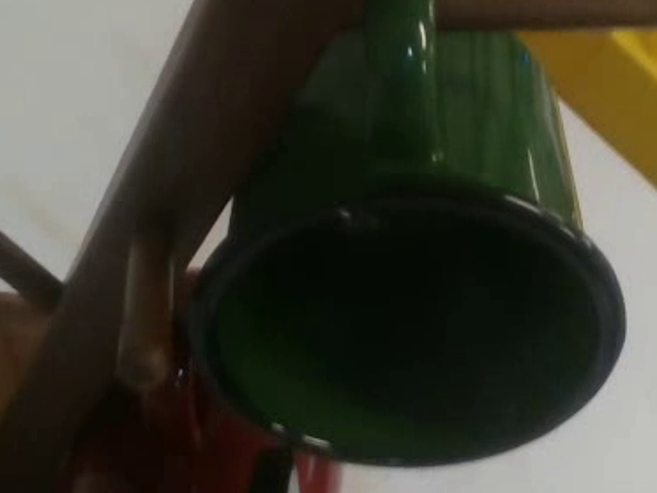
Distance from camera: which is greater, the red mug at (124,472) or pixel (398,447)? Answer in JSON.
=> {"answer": "red mug at (124,472)"}
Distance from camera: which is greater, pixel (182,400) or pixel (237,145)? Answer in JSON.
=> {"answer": "pixel (182,400)"}
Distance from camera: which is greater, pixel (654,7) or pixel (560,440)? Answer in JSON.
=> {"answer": "pixel (560,440)"}
